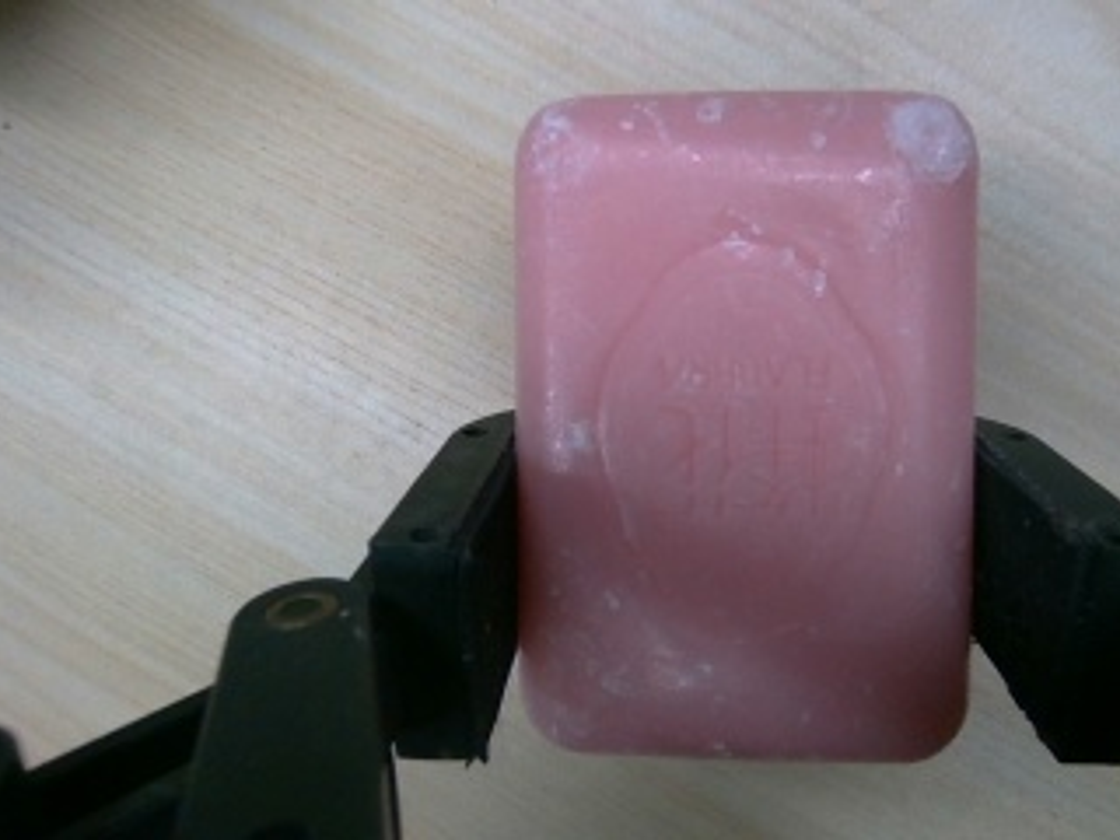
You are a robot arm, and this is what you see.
[request] Longest visible extent of the pink soap bar at pixel <747, 222>? Tell me briefly.
[reply] Probably 7.2 centimeters.
[request] Teleop here, how wide is the pink soap bar at pixel <747, 222> so I can set the jaws? Tell me briefly.
[reply] Maybe 5.0 centimeters.
[request] Find the depth of the pink soap bar at pixel <747, 222>. Tell me briefly.
[reply] The depth is 7.9 centimeters.
